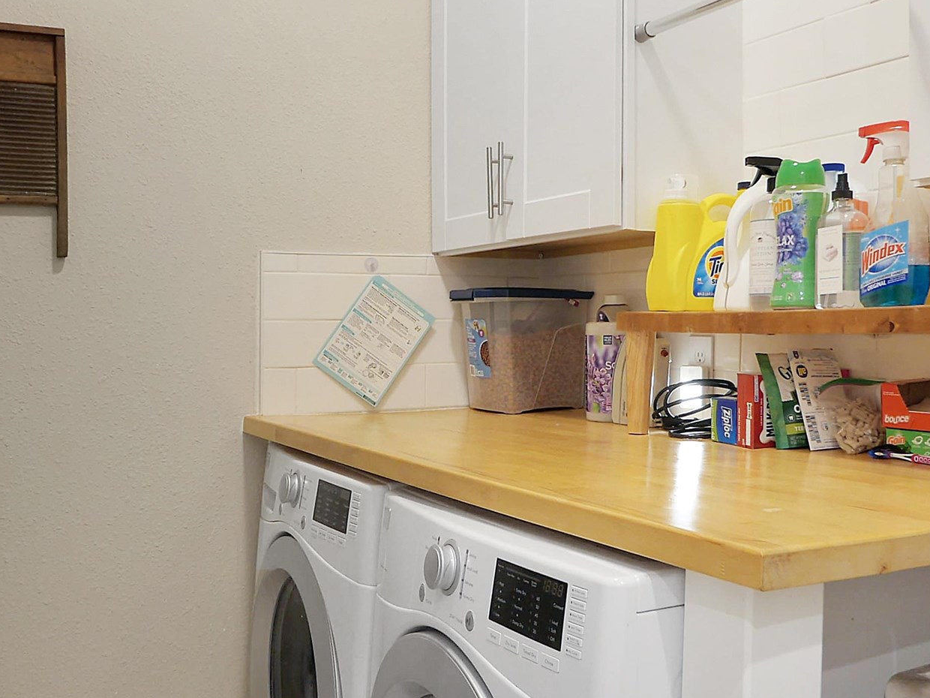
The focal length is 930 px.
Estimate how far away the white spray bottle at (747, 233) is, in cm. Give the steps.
Edge pixels: (766, 157), (740, 310)
True size: about 27.7 cm
Apparent size = sqrt((766 - 740)^2 + (310 - 157)^2) = 155 px
Depth = focal length * true size / apparent size = 930 * 27.7 / 155 = 166.2 cm
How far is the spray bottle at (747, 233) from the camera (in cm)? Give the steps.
Edge pixels: (765, 157), (741, 310)
True size: about 27.6 cm
Apparent size = sqrt((765 - 741)^2 + (310 - 157)^2) = 155 px
Depth = focal length * true size / apparent size = 930 * 27.6 / 155 = 165.6 cm
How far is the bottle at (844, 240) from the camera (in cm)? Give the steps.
Edge pixels: (845, 171), (834, 308)
True size: about 21.8 cm
Apparent size = sqrt((845 - 834)^2 + (308 - 171)^2) = 137 px
Depth = focal length * true size / apparent size = 930 * 21.8 / 137 = 148.0 cm
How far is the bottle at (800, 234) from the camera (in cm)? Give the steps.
Edge pixels: (799, 161), (798, 308)
True size: about 24.6 cm
Apparent size = sqrt((799 - 798)^2 + (308 - 161)^2) = 147 px
Depth = focal length * true size / apparent size = 930 * 24.6 / 147 = 155.6 cm
